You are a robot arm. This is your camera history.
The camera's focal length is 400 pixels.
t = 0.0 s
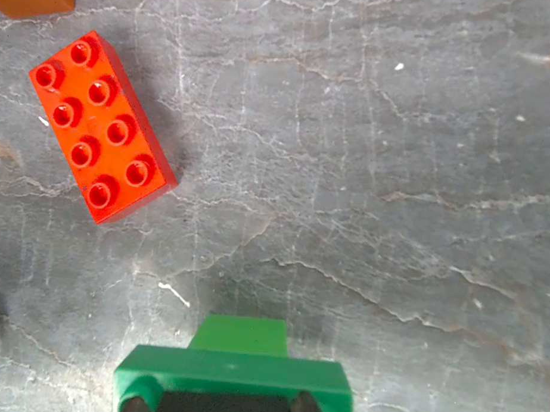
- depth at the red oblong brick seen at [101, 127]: 14.5 cm
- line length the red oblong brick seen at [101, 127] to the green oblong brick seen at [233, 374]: 9.6 cm
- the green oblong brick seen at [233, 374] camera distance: 10.8 cm
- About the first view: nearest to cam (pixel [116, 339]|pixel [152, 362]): pixel [152, 362]
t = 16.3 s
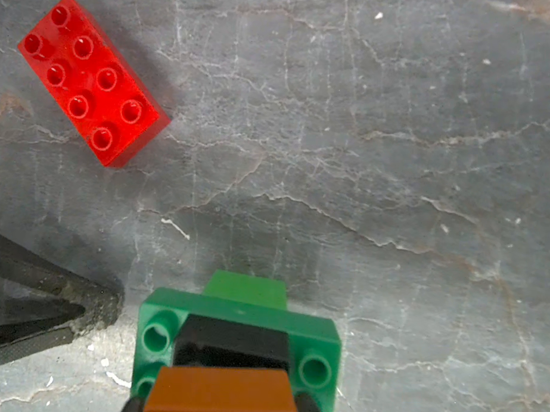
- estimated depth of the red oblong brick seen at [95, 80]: 15.7 cm
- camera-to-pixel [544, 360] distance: 18.6 cm
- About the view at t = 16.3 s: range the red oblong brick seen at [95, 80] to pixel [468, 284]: 17.6 cm
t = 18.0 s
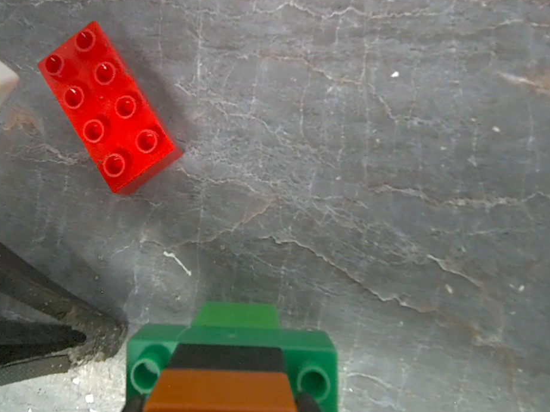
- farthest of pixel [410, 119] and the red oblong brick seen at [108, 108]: pixel [410, 119]
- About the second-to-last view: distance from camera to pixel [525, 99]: 17.8 cm
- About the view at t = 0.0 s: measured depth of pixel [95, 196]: 14.3 cm
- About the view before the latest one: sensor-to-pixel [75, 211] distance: 18.0 cm
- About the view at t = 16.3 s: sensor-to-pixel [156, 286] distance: 18.3 cm
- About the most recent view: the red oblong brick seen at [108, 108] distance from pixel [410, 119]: 13.0 cm
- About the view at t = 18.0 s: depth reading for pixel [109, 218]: 17.7 cm
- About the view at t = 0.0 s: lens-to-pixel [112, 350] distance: 16.4 cm
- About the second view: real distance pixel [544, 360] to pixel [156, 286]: 16.7 cm
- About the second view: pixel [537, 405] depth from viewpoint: 18.7 cm
